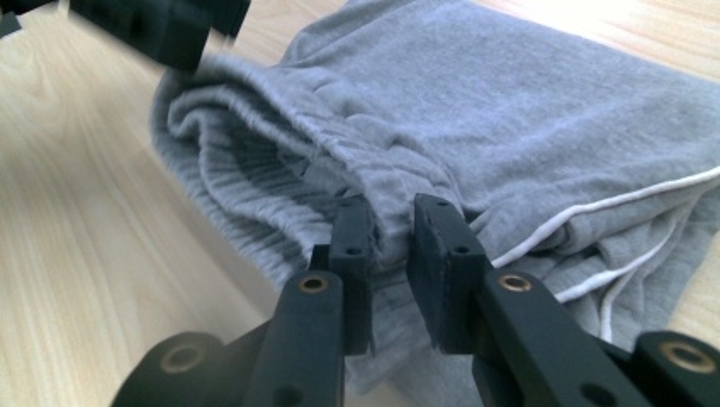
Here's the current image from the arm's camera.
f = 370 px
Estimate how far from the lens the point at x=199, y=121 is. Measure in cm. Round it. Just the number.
13
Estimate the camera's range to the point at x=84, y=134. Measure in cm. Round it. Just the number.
24
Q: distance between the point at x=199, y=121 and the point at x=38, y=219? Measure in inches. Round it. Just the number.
6
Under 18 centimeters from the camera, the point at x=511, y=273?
Yep.
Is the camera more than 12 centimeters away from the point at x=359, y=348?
Nope.
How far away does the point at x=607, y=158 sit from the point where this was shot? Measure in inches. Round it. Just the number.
5
